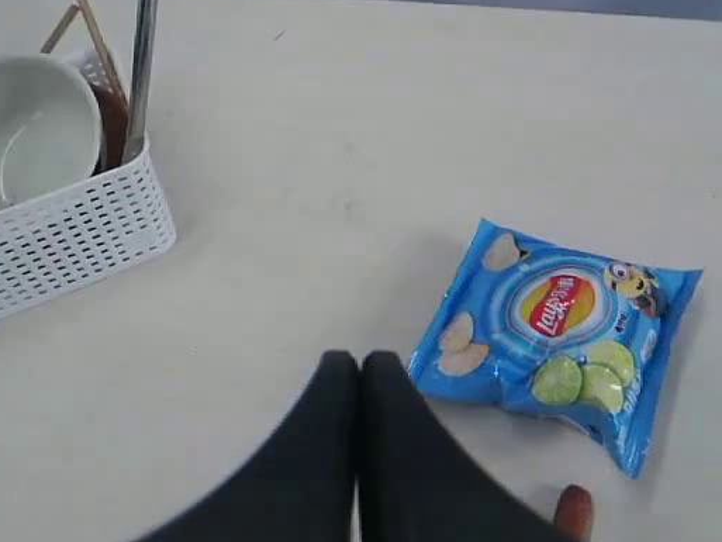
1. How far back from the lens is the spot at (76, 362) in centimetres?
43.6
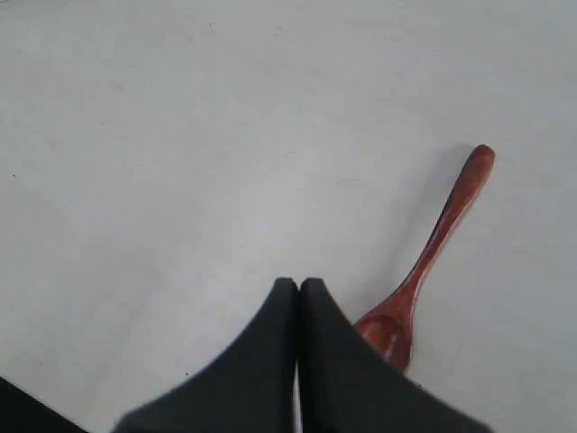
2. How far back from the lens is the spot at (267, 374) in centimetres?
7.1
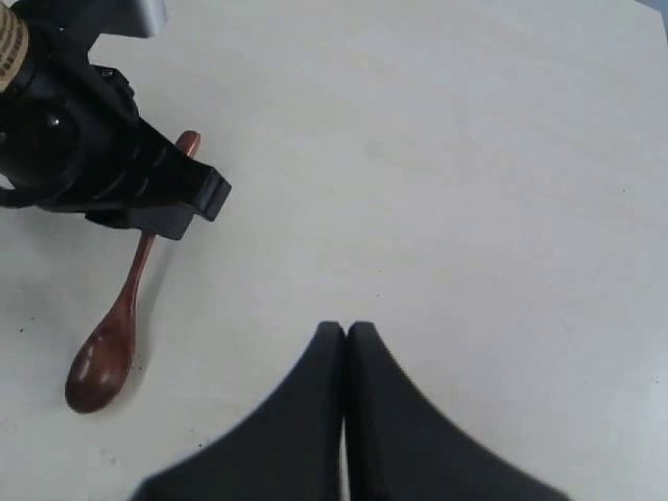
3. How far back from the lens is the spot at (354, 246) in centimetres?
40.3
